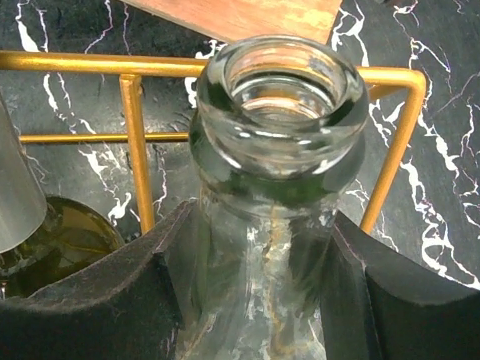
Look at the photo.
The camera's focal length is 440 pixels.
Input: sideways move needed to align with the dark labelled wine bottle? Use centimetres. Tell me briefly.
Output: Maybe 6.3 centimetres left.
Input: Work out how far the dark labelled wine bottle is from the camera's viewpoint. Use centimetres. Tell me briefly.
Output: 12.8 centimetres from the camera.
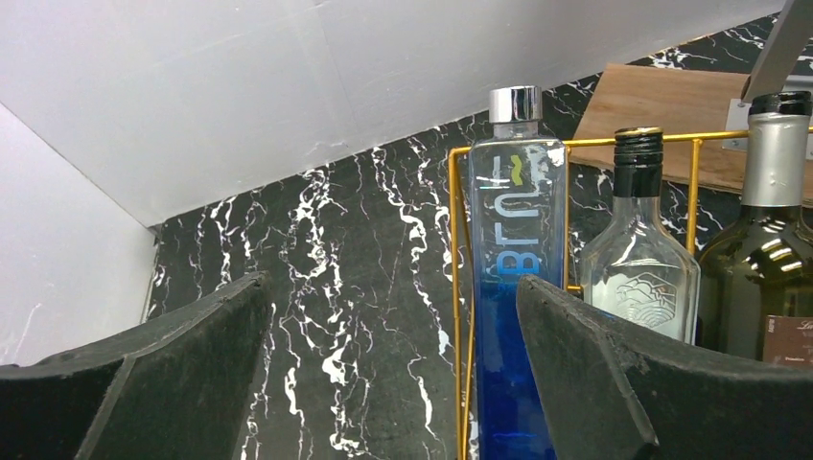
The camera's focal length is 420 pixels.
Input: sideways move needed to align with the rack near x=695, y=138? Use centimetres. Tell me briefly.
Output: Maybe 20.6 centimetres right.
Input: Work out how far the dark labelled wine bottle near x=754, y=310 is from the camera's viewpoint. Use centimetres. Tell me briefly.
Output: 25.3 centimetres from the camera.
